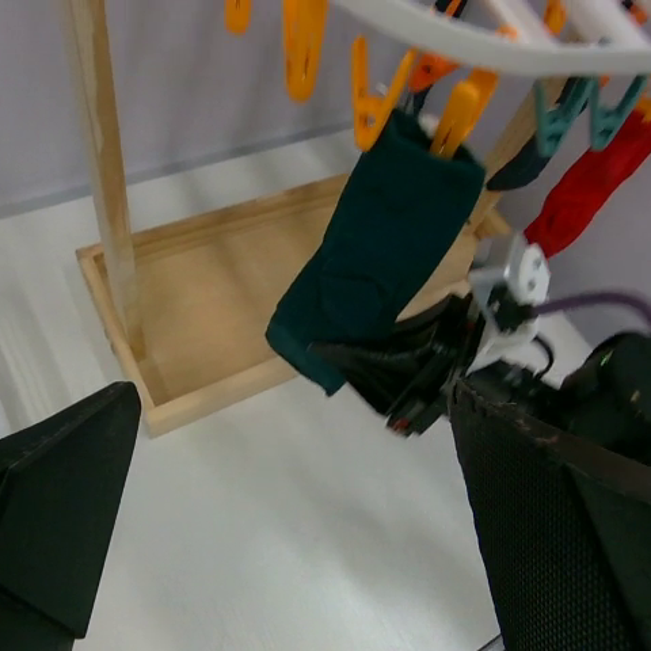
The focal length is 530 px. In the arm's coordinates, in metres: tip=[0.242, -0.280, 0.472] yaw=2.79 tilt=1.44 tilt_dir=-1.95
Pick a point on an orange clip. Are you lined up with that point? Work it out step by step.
Orange clip: at (300, 23)
Spot straight below the gripper: (205, 585)
Error right in the picture: about 0.007 m
Error up in the picture: about 0.218 m
Picture right, in the arm's axes = (cos(yaw), sin(yaw)) = (cos(2.79), sin(2.79)) = (-0.939, 0.344)
Picture up, in the arm's axes = (-sin(yaw), cos(yaw)) = (-0.344, -0.939)
Move = error right * picture right + error up * picture up = 0.007 * (-0.939, 0.344) + 0.218 * (-0.344, -0.939) = (-0.082, -0.202) m
Goal = tip + move = (0.242, -0.280) + (-0.082, -0.202) = (0.160, -0.482) m
Distance to move = sqrt((-0.082)^2 + (-0.202)^2) = 0.218 m
Lined up (within 0.02 m)? 0.218 >= 0.02, so no
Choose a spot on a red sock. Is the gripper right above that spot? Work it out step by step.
Red sock: at (598, 172)
Spot straight below the gripper: (205, 585)
Error right in the picture: about 0.274 m
Error up in the picture: about 0.271 m
Picture right, in the arm's axes = (cos(yaw), sin(yaw)) = (cos(2.79), sin(2.79)) = (-0.939, 0.344)
Picture up, in the arm's axes = (-sin(yaw), cos(yaw)) = (-0.344, -0.939)
Move = error right * picture right + error up * picture up = 0.274 * (-0.939, 0.344) + 0.271 * (-0.344, -0.939) = (-0.351, -0.160) m
Goal = tip + move = (0.242, -0.280) + (-0.351, -0.160) = (-0.109, -0.440) m
Distance to move = sqrt((-0.351)^2 + (-0.160)^2) = 0.386 m
Lined up (within 0.02 m)? 0.386 >= 0.02, so no
